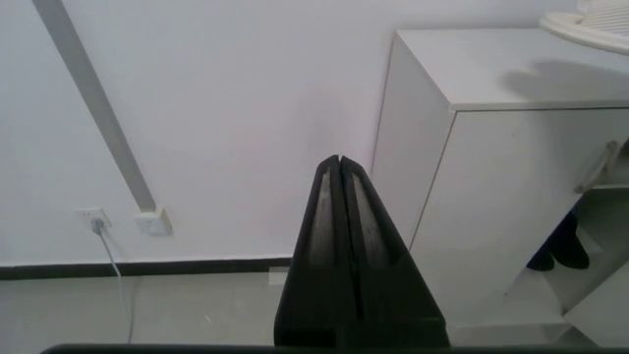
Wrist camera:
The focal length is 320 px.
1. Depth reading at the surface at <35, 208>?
about 75.4cm
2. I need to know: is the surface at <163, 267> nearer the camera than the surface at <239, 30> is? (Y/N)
N
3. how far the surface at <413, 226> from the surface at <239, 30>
about 39.8cm
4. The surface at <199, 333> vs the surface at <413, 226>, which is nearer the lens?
the surface at <413, 226>
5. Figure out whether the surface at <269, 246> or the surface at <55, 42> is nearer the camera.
the surface at <55, 42>
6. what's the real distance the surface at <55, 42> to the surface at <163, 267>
about 63.3cm
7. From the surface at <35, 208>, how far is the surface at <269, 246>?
about 56.3cm
